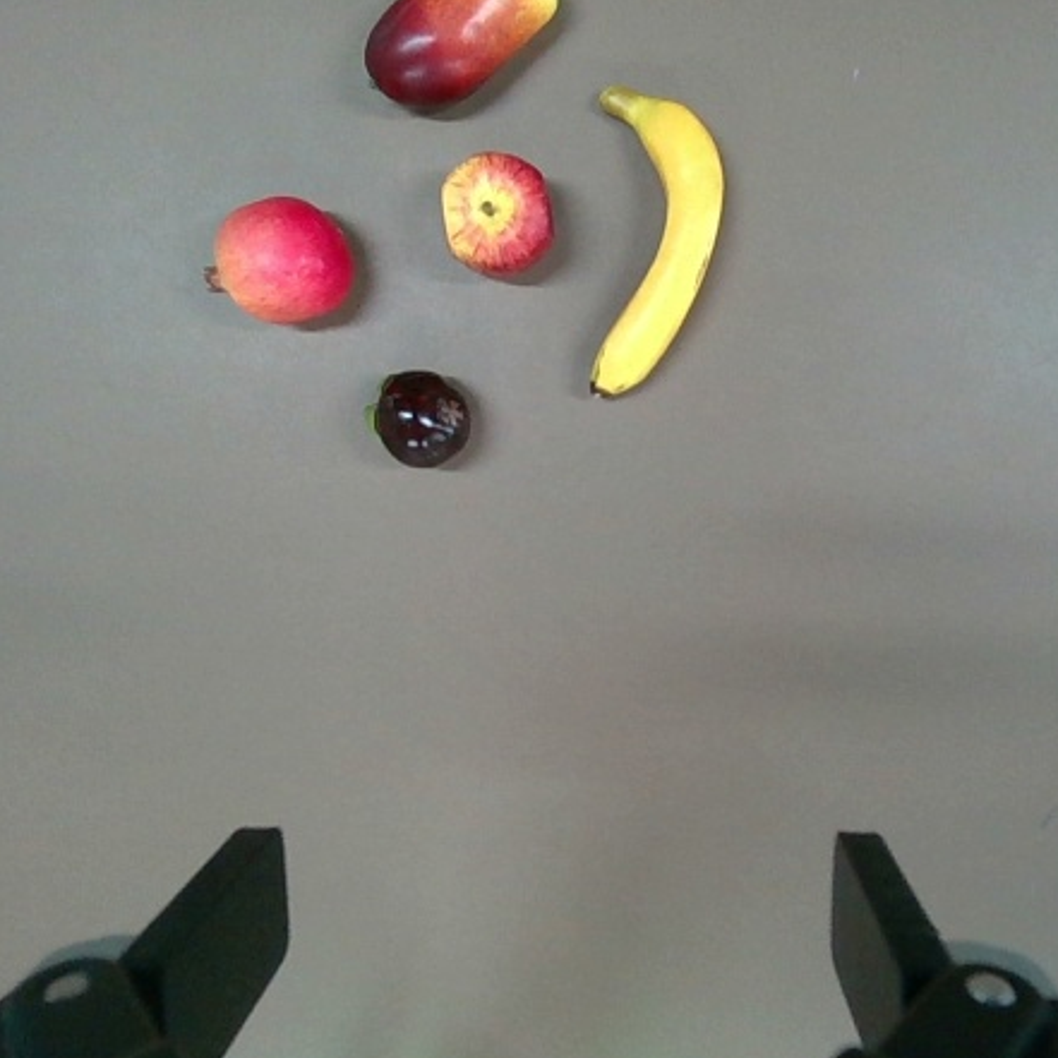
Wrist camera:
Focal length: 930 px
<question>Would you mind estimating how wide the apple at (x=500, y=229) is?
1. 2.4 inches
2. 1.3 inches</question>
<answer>1</answer>
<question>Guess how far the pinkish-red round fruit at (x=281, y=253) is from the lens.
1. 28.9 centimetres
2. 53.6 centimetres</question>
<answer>2</answer>
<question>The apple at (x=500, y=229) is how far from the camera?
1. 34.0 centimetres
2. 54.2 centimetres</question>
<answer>2</answer>
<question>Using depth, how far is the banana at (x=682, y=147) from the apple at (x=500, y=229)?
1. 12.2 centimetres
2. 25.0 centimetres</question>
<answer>1</answer>
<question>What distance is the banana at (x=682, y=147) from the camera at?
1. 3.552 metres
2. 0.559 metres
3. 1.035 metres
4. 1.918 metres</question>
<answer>2</answer>
